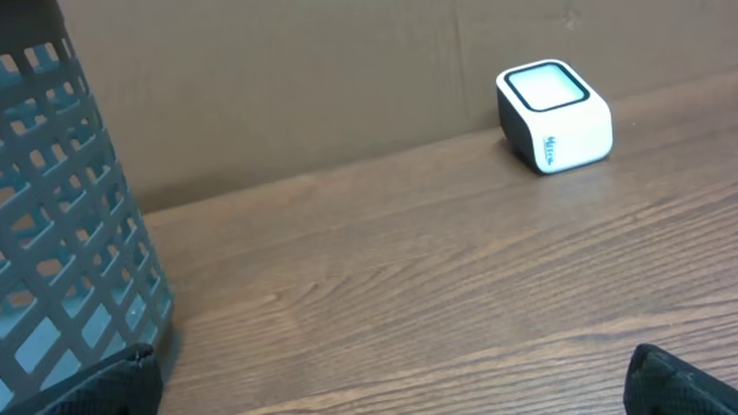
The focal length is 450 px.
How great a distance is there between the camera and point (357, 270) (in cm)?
40.6

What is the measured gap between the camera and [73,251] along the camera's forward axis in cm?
24.8

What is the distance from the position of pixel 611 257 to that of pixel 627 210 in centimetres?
7.0

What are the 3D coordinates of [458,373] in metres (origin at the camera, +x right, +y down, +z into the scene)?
(0.058, 0.108, 0.285)

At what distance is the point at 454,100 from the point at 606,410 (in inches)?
17.68

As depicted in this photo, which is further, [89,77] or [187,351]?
[89,77]

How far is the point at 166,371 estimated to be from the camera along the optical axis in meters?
0.35

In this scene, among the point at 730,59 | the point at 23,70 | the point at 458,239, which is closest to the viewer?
the point at 23,70

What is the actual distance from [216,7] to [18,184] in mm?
390

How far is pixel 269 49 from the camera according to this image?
565 mm

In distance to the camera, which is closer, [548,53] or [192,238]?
[192,238]

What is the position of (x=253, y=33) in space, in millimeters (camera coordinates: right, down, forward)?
(-142, -215, 555)

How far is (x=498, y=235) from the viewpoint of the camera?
0.40 meters

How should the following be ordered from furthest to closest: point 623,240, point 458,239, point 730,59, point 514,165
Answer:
point 730,59
point 514,165
point 458,239
point 623,240

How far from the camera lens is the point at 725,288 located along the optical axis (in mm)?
288

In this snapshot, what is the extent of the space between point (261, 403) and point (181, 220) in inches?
14.07

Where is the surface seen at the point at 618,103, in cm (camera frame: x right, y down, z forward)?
(34.3, -14.4, 59.4)

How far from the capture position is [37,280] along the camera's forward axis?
219mm

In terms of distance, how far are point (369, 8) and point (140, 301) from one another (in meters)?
0.42

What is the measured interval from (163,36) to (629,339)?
58.3cm

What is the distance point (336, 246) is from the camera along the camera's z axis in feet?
1.48

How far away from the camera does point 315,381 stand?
1.010 feet

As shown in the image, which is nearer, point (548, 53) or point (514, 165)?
point (514, 165)
